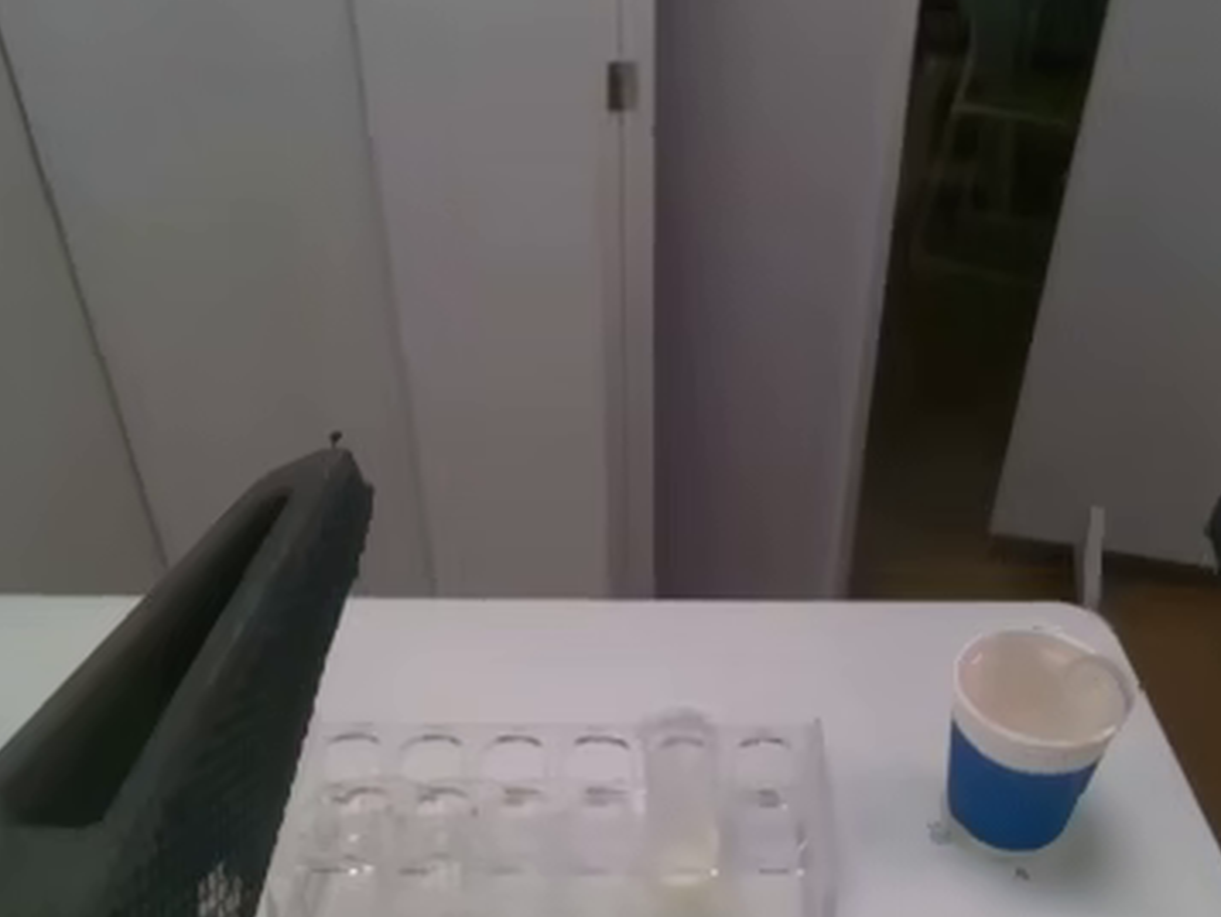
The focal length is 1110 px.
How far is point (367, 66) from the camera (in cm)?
117.4
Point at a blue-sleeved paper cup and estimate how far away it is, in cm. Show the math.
Pixel: (1041, 692)
Endpoints: (962, 828), (1070, 637)
Apparent span = √((1070 − 962)² + (828 − 637)²) = 219 px
Real span ≈ 10.3 cm
Depth = focal length × real span ÷ apparent span = 1110 × 10.3 ÷ 219 = 52.2 cm
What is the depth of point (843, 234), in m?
1.21
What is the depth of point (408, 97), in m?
1.15
